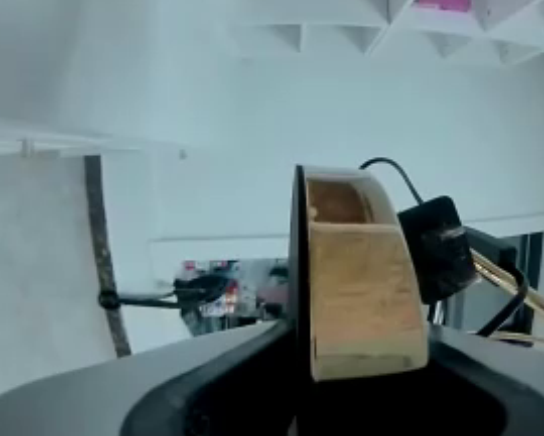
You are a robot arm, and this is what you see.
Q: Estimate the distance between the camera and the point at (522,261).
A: 167.5cm
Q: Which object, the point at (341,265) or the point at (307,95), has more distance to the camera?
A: the point at (307,95)
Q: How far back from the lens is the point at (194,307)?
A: 148.1cm
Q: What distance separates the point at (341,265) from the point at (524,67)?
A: 173.7cm
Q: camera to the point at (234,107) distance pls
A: 118.6cm
